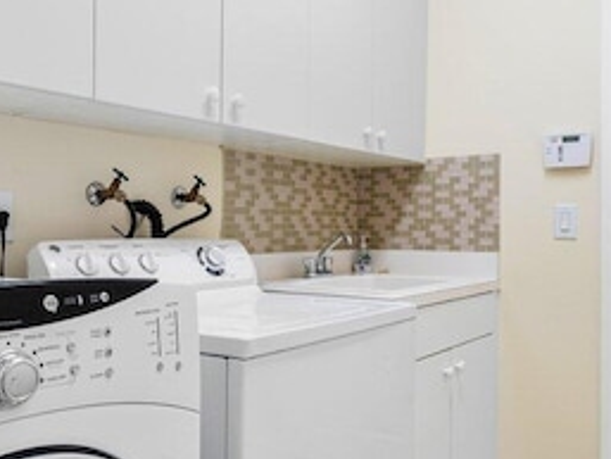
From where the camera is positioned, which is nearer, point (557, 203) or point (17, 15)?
point (17, 15)

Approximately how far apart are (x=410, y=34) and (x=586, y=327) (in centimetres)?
123

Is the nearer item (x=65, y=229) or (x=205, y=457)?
(x=205, y=457)

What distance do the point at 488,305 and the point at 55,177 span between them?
1.51 metres

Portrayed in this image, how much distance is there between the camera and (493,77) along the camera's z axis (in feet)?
8.23

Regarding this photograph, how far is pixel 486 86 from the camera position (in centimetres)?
253

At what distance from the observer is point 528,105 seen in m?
2.43

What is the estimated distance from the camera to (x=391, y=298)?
5.89 ft

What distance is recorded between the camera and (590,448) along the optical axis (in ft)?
7.55

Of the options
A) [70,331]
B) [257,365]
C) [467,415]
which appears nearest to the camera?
[70,331]

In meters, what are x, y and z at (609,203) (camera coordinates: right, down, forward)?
(1.02, -0.09, 2.24)

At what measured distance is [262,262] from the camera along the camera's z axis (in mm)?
2307

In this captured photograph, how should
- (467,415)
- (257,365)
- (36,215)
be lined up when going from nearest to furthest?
(257,365), (36,215), (467,415)

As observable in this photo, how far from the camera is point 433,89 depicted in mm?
2652

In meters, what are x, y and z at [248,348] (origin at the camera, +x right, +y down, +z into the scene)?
(-0.09, 0.19, 1.13)

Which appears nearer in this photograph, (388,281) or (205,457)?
(205,457)

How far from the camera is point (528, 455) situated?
7.94ft

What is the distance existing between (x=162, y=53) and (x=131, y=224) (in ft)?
1.71

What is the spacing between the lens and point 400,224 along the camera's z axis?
274cm

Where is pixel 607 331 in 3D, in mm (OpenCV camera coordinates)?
(1013, 340, 2247)

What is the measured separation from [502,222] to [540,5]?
0.79 m

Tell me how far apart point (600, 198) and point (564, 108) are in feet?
1.13

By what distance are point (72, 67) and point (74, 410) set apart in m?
0.73
